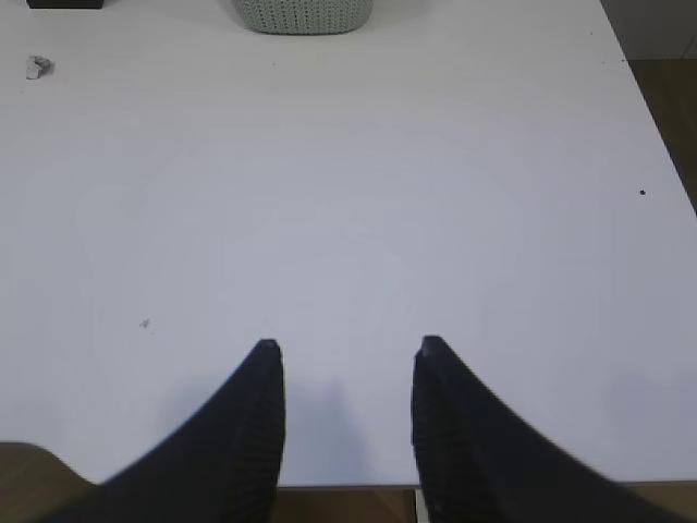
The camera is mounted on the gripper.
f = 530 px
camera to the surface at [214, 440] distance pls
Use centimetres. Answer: 7.9 centimetres
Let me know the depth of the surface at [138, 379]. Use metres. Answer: 0.325 metres
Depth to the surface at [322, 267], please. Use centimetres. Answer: 36.7 centimetres
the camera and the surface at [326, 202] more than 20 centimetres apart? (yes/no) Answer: yes
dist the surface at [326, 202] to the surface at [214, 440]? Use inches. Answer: 12.7 inches
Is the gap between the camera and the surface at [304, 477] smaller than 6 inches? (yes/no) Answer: no
